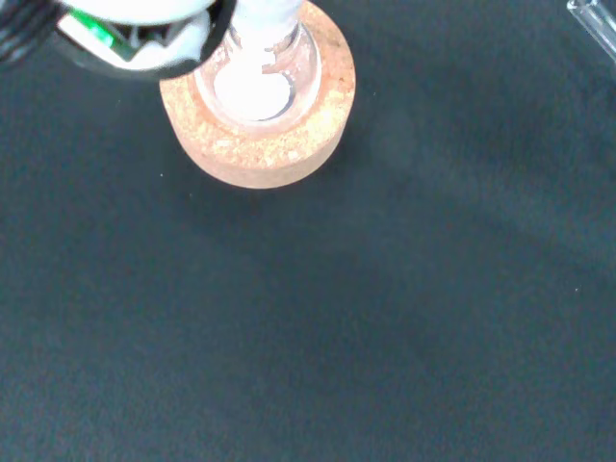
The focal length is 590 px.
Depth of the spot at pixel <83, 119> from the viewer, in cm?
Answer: 25.5 cm
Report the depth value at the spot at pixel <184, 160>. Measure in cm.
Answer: 25.6 cm
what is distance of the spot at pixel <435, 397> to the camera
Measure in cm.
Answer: 24.4 cm
